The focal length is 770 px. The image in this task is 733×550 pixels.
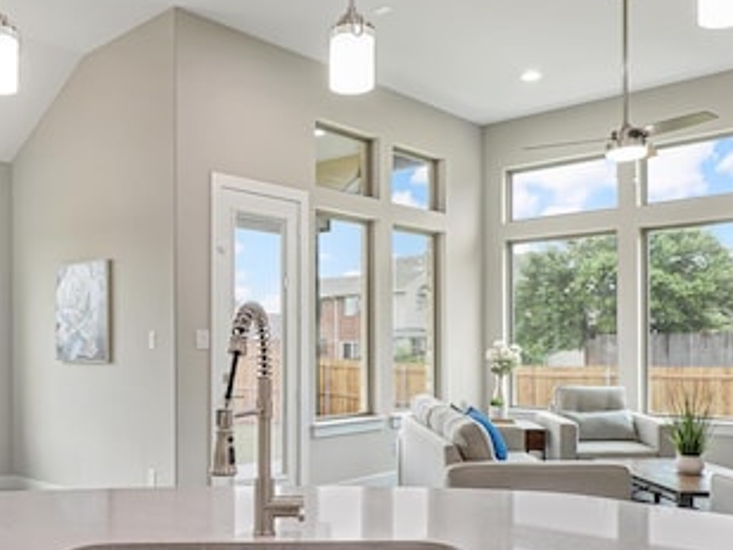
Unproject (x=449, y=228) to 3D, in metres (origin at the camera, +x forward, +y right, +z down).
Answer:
(7.74, 0.78, -0.42)

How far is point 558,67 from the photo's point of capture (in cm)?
677

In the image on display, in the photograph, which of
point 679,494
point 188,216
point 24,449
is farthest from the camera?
point 24,449

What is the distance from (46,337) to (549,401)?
476 cm

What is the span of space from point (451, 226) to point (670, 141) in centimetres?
200

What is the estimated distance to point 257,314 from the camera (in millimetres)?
1556

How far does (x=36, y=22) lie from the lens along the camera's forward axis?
5319 millimetres

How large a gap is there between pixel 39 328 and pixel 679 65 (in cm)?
566

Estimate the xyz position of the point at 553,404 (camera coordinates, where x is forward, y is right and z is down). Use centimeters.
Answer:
(700, 164, 117)

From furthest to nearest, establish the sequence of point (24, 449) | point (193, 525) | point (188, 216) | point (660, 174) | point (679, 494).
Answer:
point (660, 174) > point (24, 449) > point (188, 216) > point (679, 494) > point (193, 525)

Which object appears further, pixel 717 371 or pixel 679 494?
pixel 717 371

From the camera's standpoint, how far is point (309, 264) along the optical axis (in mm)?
6014

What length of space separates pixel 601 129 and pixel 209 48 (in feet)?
12.8

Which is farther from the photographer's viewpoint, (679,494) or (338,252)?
(338,252)

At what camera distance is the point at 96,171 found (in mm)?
5649

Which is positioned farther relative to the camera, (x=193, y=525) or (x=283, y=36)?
(x=283, y=36)

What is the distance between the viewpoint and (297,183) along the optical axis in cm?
595

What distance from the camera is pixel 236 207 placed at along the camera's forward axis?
5.43 metres

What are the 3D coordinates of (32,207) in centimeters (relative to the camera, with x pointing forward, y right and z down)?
(633, -282, -57)

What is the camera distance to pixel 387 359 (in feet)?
22.5

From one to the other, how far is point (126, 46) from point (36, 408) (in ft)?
9.59

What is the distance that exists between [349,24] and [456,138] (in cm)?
612

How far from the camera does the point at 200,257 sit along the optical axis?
16.8 ft
